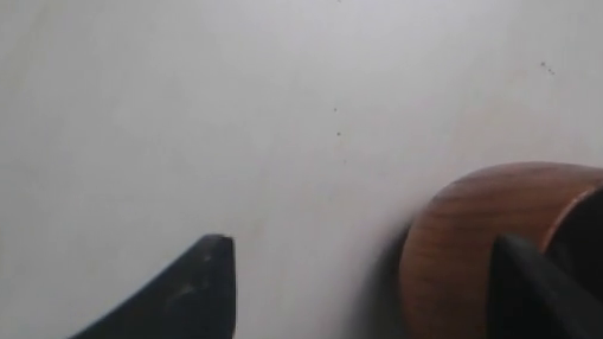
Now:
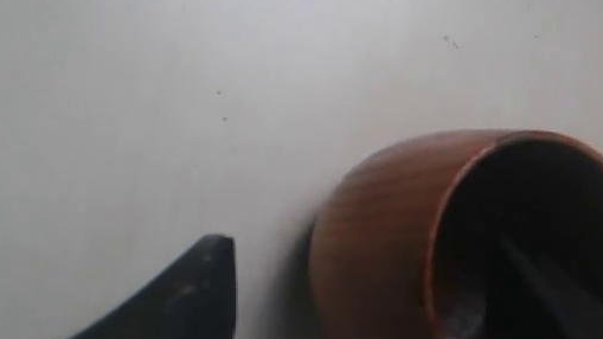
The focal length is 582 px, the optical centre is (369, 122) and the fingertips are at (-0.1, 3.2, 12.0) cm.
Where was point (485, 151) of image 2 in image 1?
[584, 194]
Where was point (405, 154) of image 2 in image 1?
[500, 187]
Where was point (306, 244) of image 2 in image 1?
[397, 251]
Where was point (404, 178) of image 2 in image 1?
[499, 212]
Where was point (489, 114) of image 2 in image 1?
[580, 140]
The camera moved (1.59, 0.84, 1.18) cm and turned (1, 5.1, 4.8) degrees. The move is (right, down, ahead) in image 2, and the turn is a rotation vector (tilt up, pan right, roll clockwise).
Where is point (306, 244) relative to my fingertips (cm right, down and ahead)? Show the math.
Match in image 1: (397, 251)
Lens distortion: small
Corrected for the turn = (397, 251) rotated by (-1, -5.1, -4.8) degrees = (356, 261)
Disparity in x = 356 - 306 = 50 px
Pixels from centre = 356 - 369 = -13 px
Depth = (focal length × move right - pixels from centre × move ahead) / disparity = (582 × 1.59 - (-13) × 1.18) / 50 = (925.38 - (-15.34)) / 50 = 940.72 / 50 = 18.8 cm
Right of the camera = (x - centre x) × depth / focal length = (306 - 369) × 18.8 / 582 = -2.0 cm
Down from the camera = (y - centre y) × depth / focal length = (244 - 122) × 18.8 / 582 = 3.9 cm
Offset = (right, down, depth) - fingertips = (-2.0, 3.9, 18.8) - (-0.1, 3.2, 12.0) = (-1.9, 0.7, 6.8) cm
Between the fingers? no
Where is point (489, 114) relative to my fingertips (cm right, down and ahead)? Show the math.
Match in image 1: (580, 140)
Lens distortion: small
Corrected for the turn = (580, 140) rotated by (-1, -5.1, -4.8) degrees = (524, 134)
Disparity in x = 524 - 489 = 35 px
Pixels from centre = 524 - 369 = 155 px
Depth = (focal length × move right - pixels from centre × move ahead) / disparity = (582 × 1.59 - 155 × 1.18) / 35 = (925.38 - 182.9) / 35 = 742.48 / 35 = 21.2 cm
Right of the camera = (x - centre x) × depth / focal length = (489 - 369) × 21.2 / 582 = 4.4 cm
Down from the camera = (y - centre y) × depth / focal length = (114 - 122) × 21.2 / 582 = -0.3 cm
Offset = (right, down, depth) - fingertips = (4.4, -0.3, 21.2) - (-0.1, 3.2, 12.0) = (4.5, -3.5, 9.2) cm
Between the fingers? no
